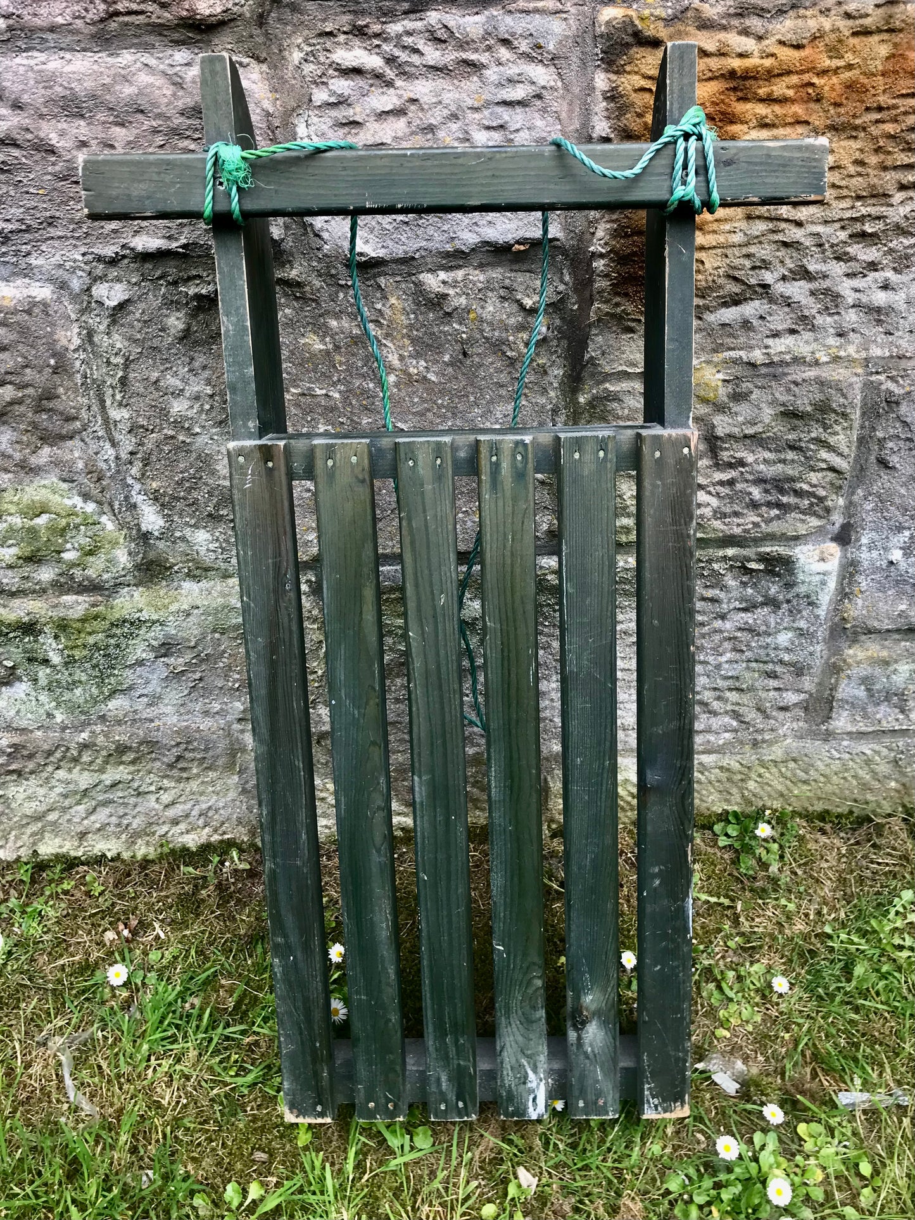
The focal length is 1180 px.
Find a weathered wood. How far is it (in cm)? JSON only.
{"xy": [453, 178], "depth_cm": 97.5}
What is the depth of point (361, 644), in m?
1.045
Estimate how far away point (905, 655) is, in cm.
132.4
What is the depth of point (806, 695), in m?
1.332
